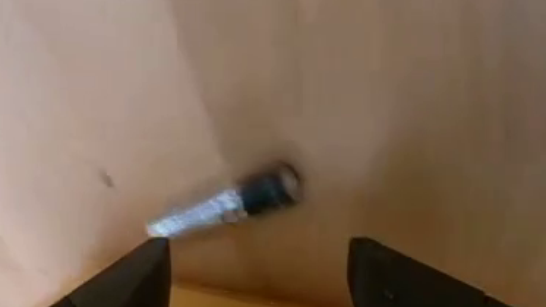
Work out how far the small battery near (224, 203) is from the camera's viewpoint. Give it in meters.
0.131 m
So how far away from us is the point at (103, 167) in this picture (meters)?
0.135 m
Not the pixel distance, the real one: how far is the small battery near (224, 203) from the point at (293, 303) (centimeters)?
4.0 cm
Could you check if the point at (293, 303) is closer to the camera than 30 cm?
yep
